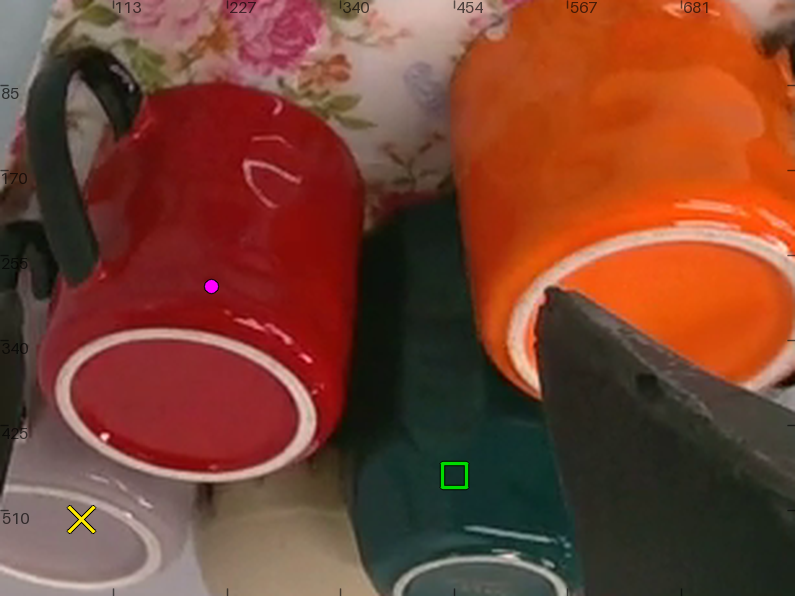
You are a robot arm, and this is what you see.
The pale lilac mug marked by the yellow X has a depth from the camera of 31.7cm.
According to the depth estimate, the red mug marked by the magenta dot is 25.1cm from the camera.
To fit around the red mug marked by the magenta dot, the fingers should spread 8.6cm.
